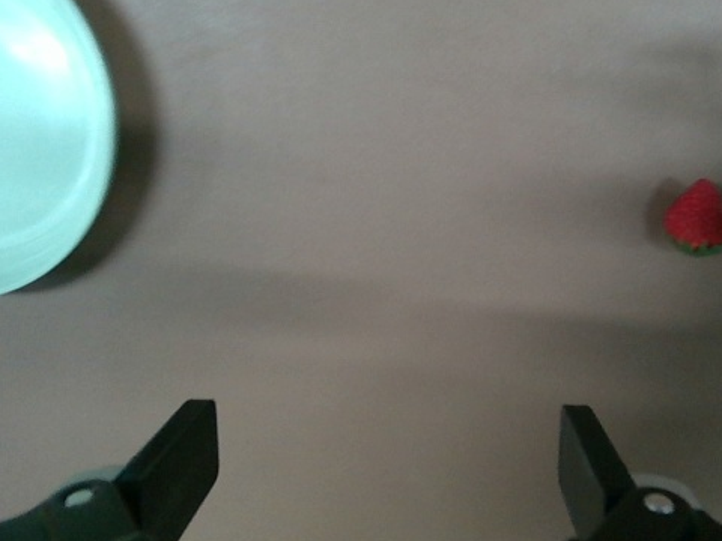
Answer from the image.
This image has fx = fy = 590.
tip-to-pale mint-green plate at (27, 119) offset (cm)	21 to the left; 10 up; 16 forward
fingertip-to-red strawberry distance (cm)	20
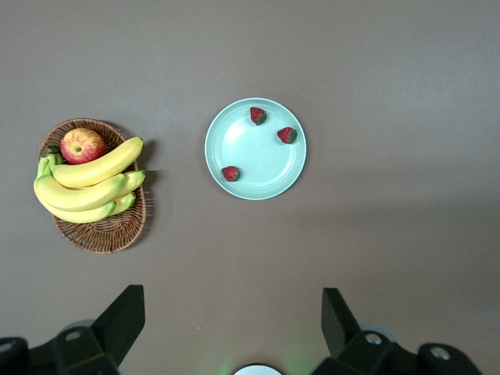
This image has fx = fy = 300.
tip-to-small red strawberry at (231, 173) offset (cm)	3 to the left; 6 up; 44 forward
